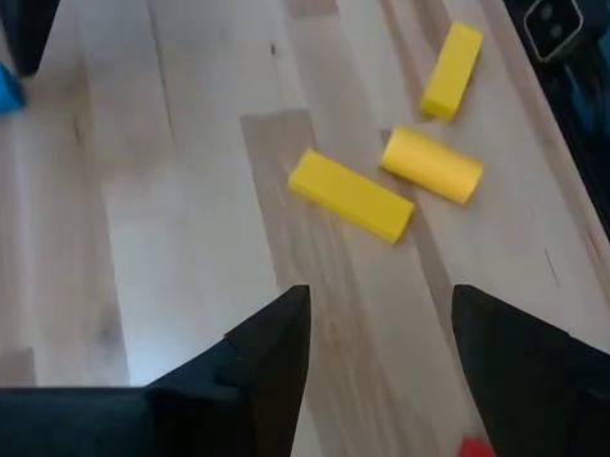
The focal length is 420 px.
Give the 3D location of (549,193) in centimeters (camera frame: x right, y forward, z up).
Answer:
(17.3, 27.9, 2.5)

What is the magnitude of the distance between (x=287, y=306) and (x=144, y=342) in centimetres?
17.0

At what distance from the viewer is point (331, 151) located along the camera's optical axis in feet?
0.901

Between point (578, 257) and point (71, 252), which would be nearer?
point (71, 252)

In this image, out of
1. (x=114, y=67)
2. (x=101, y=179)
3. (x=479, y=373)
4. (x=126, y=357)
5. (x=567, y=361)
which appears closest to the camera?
(x=567, y=361)

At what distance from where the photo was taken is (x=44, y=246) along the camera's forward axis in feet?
0.796

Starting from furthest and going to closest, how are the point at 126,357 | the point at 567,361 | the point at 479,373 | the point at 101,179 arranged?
1. the point at 101,179
2. the point at 126,357
3. the point at 479,373
4. the point at 567,361

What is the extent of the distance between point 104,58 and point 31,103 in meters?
0.052

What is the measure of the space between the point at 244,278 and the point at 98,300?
7.9cm

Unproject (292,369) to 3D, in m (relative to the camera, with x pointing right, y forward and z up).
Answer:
(-0.002, 0.085, -0.029)

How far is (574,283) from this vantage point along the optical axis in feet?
0.856

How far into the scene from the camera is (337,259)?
0.254 meters

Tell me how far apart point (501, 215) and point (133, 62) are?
264 mm

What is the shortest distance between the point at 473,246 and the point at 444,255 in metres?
0.022

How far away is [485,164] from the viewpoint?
0.282m

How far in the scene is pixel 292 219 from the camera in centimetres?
25.9

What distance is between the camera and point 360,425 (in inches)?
8.92

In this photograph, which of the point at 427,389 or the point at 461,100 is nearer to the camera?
the point at 427,389

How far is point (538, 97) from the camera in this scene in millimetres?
303

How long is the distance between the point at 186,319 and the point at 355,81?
0.193 metres

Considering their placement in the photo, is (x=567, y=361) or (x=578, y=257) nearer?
(x=567, y=361)

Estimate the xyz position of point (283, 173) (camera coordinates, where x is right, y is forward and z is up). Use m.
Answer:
(-0.013, 0.267, 0.035)

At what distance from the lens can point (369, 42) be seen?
303 millimetres
